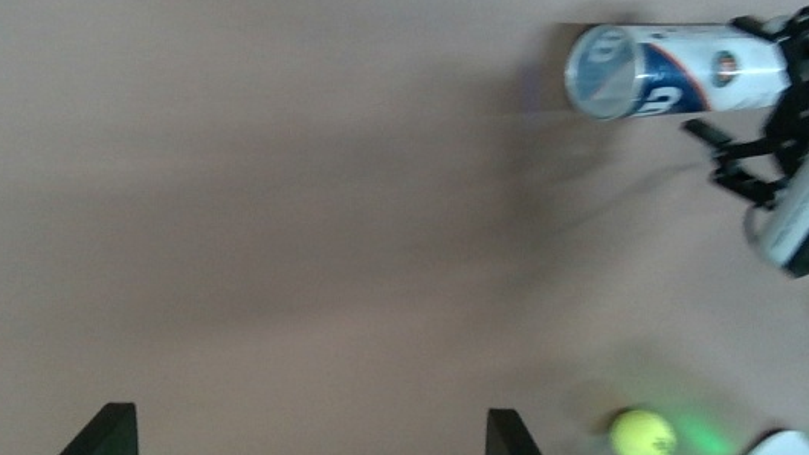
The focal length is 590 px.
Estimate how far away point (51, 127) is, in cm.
37.1
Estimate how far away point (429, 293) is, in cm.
54.2
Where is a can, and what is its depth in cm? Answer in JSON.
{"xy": [625, 69], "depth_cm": 44.3}
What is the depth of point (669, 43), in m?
0.445
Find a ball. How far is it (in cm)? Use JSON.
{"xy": [641, 435], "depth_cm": 69.2}
